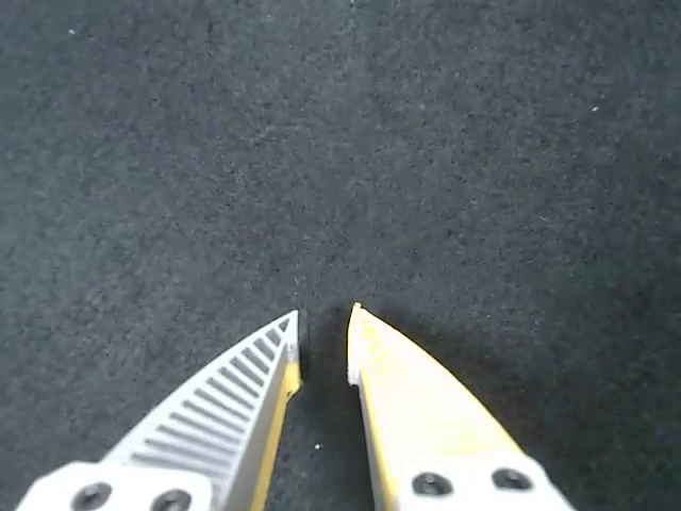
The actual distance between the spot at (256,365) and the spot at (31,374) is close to 9.2cm.
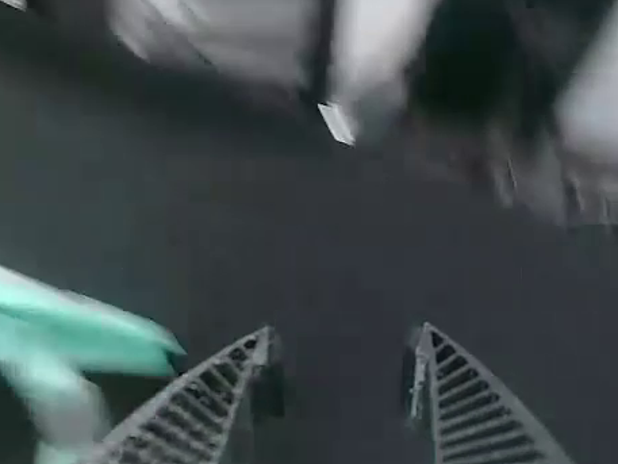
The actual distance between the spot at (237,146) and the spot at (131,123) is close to 7.7cm.
